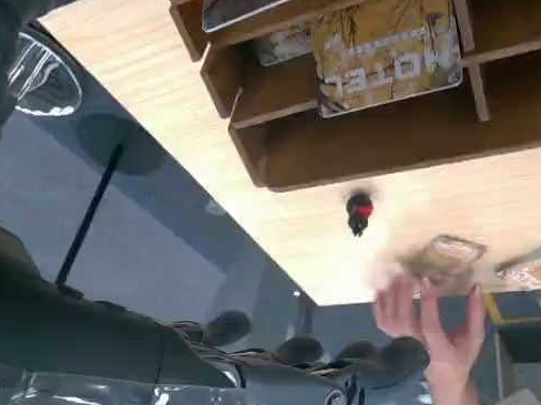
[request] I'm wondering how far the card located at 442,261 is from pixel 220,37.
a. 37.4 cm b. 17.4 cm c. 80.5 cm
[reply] a
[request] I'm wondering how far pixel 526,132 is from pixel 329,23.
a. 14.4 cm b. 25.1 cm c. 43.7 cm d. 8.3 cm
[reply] d
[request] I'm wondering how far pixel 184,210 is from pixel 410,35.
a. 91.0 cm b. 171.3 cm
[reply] b
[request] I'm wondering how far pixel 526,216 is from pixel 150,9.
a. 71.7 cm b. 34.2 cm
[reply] b
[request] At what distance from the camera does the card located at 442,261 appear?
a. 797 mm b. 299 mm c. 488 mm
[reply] c
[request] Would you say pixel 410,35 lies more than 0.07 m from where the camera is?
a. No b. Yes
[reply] b
